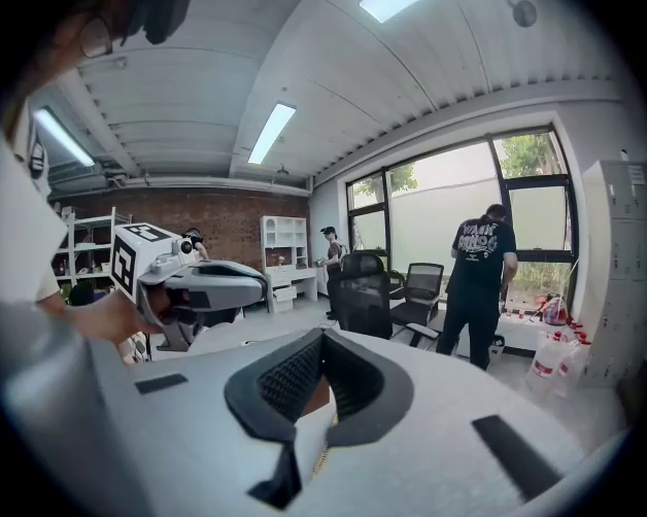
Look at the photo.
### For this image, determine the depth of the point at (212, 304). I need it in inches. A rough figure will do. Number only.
5

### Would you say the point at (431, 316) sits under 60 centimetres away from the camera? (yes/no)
no

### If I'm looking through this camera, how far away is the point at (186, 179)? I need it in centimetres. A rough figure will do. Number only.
199

